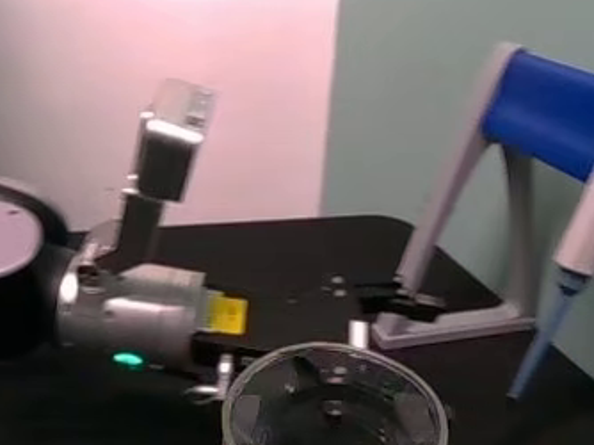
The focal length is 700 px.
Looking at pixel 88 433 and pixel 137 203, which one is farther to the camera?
pixel 88 433

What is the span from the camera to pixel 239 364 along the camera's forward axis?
1.292 feet

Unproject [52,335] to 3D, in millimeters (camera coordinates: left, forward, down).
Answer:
(138, 395, 63)

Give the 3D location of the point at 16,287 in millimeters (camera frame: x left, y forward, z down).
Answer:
(146, 365, 34)

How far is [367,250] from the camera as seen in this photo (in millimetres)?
813

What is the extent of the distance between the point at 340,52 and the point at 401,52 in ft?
0.627

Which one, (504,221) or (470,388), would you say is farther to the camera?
(504,221)

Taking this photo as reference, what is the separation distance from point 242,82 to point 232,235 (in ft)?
1.184

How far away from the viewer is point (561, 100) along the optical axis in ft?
1.626

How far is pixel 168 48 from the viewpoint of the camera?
102.8 centimetres

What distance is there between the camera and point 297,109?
1130 mm

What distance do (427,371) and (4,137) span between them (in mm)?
729

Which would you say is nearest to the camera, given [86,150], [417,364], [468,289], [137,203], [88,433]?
[137,203]

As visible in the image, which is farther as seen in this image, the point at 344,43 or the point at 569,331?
the point at 344,43

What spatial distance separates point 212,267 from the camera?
0.736 metres

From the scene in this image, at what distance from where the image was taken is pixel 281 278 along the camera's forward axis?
28.82 inches

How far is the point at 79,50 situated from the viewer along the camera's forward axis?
99.5 centimetres

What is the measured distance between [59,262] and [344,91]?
0.752 metres

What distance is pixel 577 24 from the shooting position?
61.0 centimetres

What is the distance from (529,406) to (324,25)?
69.8 centimetres

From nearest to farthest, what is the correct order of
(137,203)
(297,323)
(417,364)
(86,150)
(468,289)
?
1. (137,203)
2. (297,323)
3. (417,364)
4. (468,289)
5. (86,150)

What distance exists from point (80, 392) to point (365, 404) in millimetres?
415

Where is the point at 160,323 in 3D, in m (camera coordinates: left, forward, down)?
(0.075, 0.386, 0.055)
